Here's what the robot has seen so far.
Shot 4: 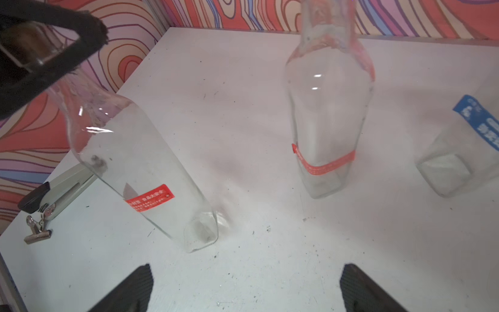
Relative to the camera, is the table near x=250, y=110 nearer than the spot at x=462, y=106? no
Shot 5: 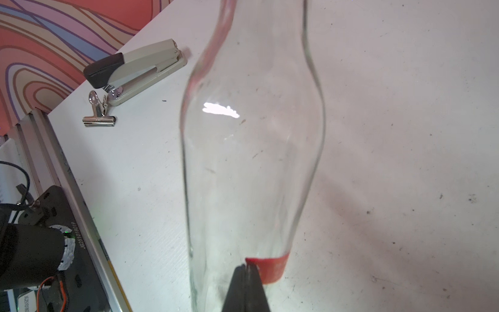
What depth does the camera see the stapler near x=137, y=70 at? 32.7 cm
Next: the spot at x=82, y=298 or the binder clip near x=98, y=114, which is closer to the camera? the spot at x=82, y=298
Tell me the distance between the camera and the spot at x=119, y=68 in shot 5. 31.6 cm
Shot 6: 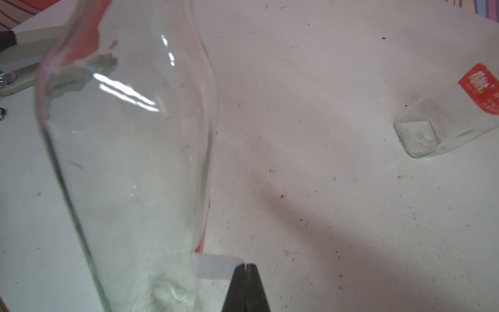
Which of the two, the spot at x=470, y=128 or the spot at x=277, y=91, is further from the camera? the spot at x=277, y=91
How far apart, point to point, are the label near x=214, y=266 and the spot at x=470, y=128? 27.4 cm
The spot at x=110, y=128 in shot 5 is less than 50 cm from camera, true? yes
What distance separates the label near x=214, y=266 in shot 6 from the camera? 20.2 cm
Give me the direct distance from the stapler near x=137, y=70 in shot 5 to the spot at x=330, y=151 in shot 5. 31.3 cm
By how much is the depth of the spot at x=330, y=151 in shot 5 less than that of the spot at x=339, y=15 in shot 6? 12.5 cm
